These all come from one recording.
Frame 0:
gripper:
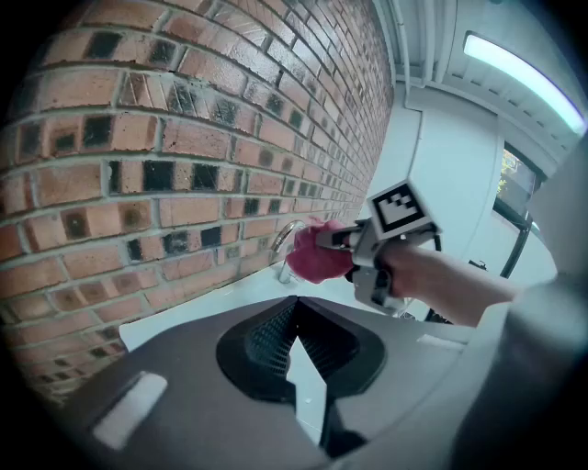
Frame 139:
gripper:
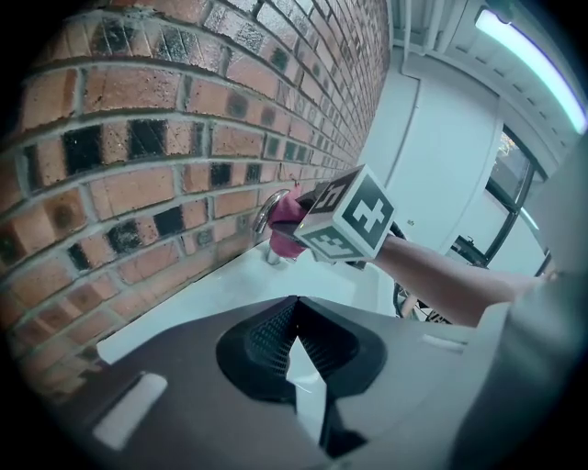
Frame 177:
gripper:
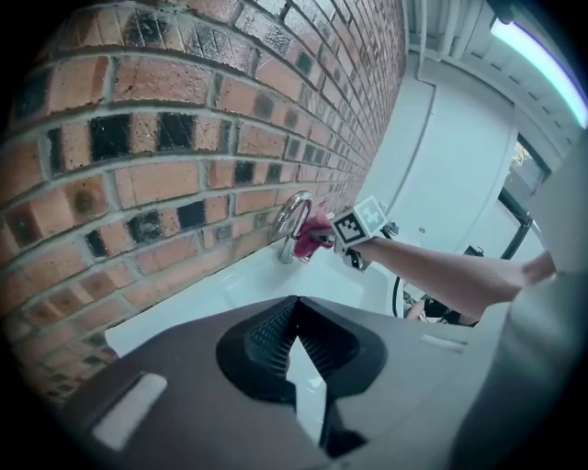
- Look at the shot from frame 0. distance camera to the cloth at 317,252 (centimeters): 24
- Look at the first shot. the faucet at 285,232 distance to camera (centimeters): 33
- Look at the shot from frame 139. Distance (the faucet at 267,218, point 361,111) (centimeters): 96
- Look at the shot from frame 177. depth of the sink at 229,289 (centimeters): 30
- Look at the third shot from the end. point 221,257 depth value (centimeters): 31
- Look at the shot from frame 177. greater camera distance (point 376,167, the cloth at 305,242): point 376,167
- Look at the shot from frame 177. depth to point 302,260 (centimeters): 44
